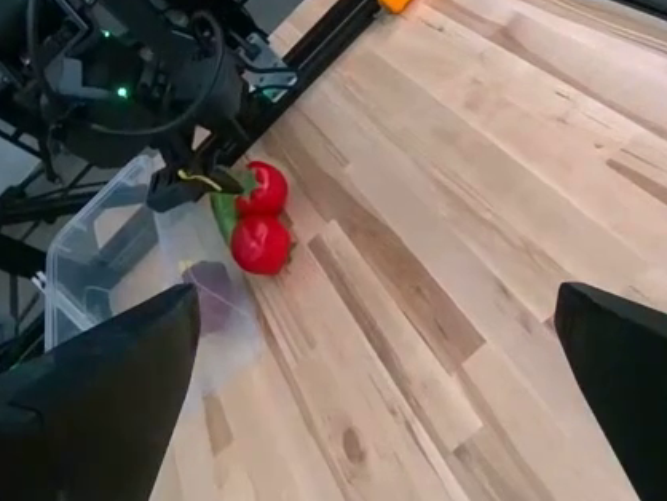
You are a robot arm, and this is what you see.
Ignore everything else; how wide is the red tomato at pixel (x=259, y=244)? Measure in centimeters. 6.7 cm
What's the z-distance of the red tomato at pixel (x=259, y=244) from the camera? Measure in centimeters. 57.8 cm
